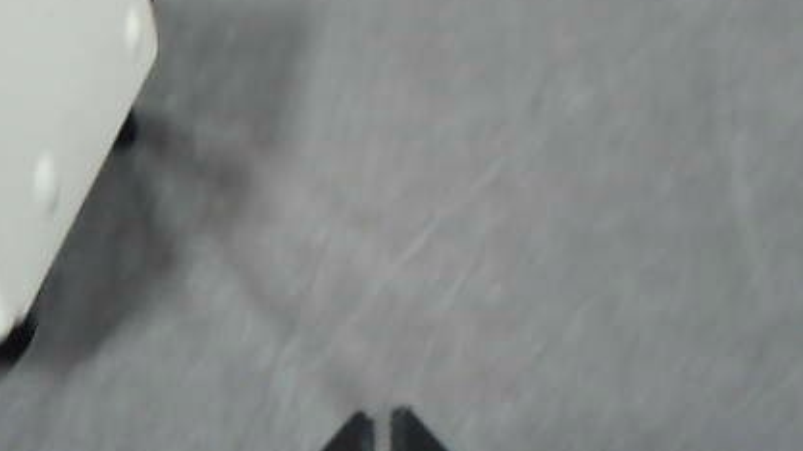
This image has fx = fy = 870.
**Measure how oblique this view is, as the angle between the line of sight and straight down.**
55 degrees

